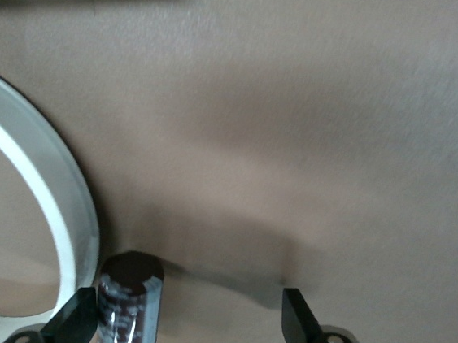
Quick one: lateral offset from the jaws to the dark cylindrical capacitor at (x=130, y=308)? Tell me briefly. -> Best guess: 24 millimeters left.
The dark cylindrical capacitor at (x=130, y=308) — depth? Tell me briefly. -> 136 millimeters from the camera.
